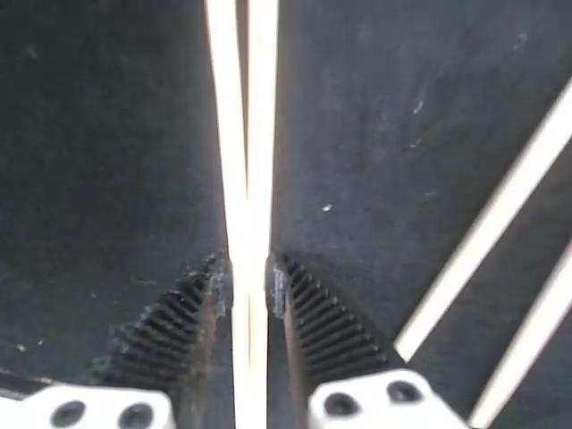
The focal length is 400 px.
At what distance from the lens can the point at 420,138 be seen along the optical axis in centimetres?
10.9

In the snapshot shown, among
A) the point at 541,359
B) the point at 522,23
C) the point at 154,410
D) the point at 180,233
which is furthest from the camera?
the point at 541,359

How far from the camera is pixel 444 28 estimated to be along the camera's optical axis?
96 millimetres

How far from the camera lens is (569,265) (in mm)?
127

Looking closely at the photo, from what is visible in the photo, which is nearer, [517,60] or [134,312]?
[517,60]

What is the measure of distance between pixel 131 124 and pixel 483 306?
0.401ft

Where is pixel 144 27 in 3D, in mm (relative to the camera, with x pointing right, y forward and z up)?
(-32, 97, 43)

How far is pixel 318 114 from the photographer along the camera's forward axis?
4.18 inches

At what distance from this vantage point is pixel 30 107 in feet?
0.348

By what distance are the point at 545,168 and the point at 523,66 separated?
30mm

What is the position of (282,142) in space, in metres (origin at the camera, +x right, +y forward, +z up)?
(0.001, 0.110, 0.018)

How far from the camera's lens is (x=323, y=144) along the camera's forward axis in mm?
110

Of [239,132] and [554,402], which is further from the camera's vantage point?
[554,402]

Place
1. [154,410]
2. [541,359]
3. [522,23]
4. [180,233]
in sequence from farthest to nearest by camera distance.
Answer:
[541,359]
[180,233]
[522,23]
[154,410]

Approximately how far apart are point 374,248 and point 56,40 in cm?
10.2

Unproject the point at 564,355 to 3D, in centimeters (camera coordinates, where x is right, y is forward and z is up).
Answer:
(10.1, 14.4, -5.2)

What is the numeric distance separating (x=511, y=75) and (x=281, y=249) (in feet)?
0.251

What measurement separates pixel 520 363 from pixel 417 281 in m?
0.055

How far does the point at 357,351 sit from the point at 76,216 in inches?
3.49

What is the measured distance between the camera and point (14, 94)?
0.343 ft

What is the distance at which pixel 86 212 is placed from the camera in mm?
120

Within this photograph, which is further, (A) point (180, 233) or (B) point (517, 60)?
(A) point (180, 233)

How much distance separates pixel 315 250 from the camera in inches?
4.94
